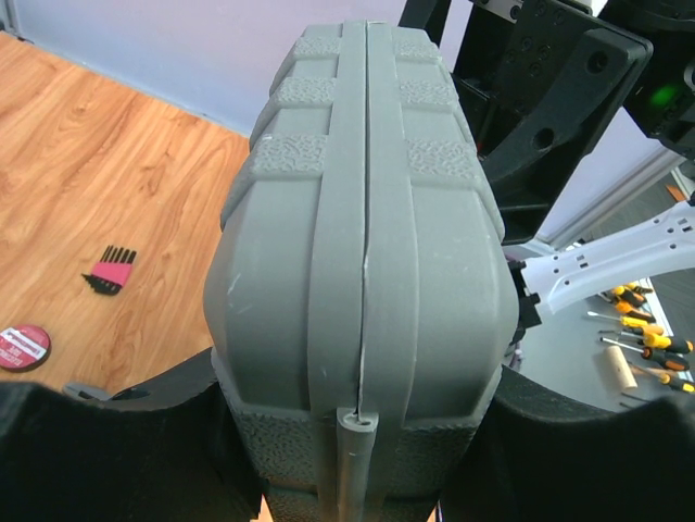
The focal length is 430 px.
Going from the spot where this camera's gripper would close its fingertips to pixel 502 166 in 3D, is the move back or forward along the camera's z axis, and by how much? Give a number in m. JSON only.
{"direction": "forward", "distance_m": 0.035}

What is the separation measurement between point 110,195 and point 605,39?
0.531 metres

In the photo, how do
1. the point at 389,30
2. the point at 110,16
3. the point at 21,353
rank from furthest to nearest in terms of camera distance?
1. the point at 110,16
2. the point at 21,353
3. the point at 389,30

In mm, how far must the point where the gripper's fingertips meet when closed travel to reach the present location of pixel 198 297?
386

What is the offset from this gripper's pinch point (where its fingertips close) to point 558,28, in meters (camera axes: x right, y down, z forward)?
(0.088, -0.119, 0.030)

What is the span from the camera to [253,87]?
2.229 ft

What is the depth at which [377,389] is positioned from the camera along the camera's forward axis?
0.203 feet

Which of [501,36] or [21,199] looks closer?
[501,36]

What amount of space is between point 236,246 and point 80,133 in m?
0.608

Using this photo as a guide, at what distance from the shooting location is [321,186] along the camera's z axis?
7.7 centimetres

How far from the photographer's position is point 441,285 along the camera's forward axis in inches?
2.58

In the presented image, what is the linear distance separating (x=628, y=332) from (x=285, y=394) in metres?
0.910

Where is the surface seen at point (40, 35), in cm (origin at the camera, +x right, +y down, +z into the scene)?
(-48.0, -35.1, 64.3)

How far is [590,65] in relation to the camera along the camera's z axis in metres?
0.165

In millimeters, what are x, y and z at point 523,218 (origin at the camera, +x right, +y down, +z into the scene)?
(88, -24, 218)

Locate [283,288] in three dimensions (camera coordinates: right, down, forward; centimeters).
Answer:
(-1.1, 0.4, 6.5)

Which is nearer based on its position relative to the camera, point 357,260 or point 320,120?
point 357,260

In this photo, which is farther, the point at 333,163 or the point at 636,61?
the point at 636,61

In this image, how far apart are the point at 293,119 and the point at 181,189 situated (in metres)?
0.524

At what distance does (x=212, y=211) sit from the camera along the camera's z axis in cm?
56.6

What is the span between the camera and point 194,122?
0.644 metres

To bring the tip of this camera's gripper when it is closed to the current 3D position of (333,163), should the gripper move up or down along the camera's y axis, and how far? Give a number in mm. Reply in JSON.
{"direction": "up", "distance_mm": 38}

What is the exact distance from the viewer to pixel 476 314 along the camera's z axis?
6.5 centimetres

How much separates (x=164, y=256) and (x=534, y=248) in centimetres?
67.8

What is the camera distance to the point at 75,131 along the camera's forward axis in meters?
0.545

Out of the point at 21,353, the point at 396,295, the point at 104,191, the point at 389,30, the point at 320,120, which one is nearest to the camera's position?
the point at 396,295

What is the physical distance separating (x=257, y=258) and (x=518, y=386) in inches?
2.37
